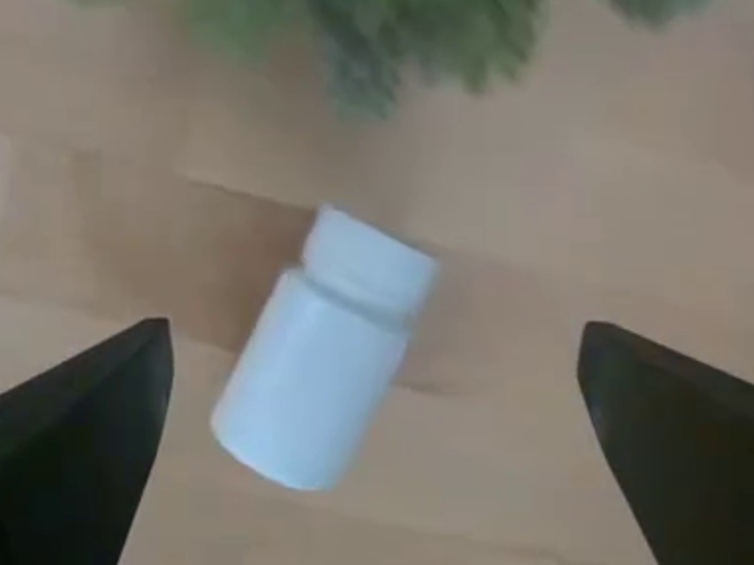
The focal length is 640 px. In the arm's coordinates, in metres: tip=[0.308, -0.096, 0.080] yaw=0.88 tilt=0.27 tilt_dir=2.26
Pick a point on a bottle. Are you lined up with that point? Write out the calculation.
Bottle: pixel (326, 347)
Spot straight below the gripper: (343, 288)
Gap right in the image ≈ -0.004 m
Gap up in the image ≈ -0.015 m
Image right, in the arm's axes = (cos(yaw), sin(yaw)) = (cos(0.88), sin(0.88)) = (0.637, 0.771)
Image up, in the arm's axes = (-sin(yaw), cos(yaw)) = (-0.771, 0.637)
Move = gap right × image right + gap up × image up = -0.004 × (0.637, 0.771) + (-0.015) × (-0.771, 0.637) = (0.009, -0.013) m
Target = tip + move = (0.308, -0.096) + (0.009, -0.013) = (0.317, -0.109) m
Length of the move = √(0.009² + (-0.013)²) = 0.016 m
Lined up (within 0.02 m)? 0.016 < 0.02, so yes
